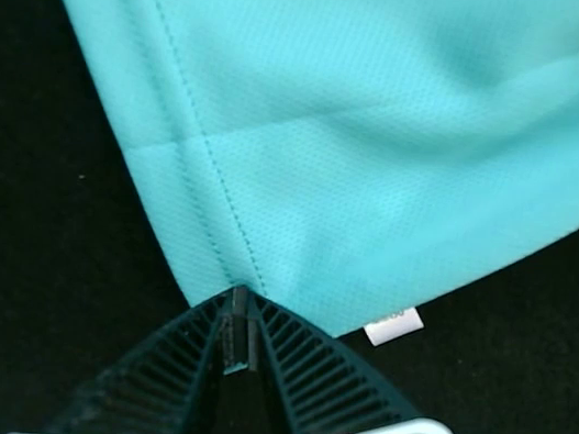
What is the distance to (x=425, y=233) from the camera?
0.141 meters

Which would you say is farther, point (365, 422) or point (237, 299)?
point (237, 299)

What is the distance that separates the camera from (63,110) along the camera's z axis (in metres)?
0.143

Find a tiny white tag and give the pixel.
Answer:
(394, 326)

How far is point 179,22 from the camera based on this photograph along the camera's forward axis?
13.0cm

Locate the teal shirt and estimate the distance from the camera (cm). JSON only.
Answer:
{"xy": [383, 122], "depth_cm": 13.8}

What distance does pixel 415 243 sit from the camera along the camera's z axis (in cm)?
14.0

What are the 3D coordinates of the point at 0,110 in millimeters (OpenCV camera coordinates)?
(-84, -31, 144)

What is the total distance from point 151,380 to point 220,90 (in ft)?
0.249

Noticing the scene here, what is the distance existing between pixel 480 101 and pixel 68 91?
11.7 cm

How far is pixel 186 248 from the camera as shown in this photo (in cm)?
13.5

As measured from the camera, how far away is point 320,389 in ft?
0.302

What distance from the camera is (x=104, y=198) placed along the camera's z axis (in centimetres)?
14.4

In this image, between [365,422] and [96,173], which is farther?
[96,173]

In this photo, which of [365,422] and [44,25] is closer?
[365,422]

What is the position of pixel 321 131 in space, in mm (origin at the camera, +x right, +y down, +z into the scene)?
(9, -24, 137)

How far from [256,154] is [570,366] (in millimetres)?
113

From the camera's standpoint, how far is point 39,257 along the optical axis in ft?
0.481

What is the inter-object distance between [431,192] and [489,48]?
0.141ft
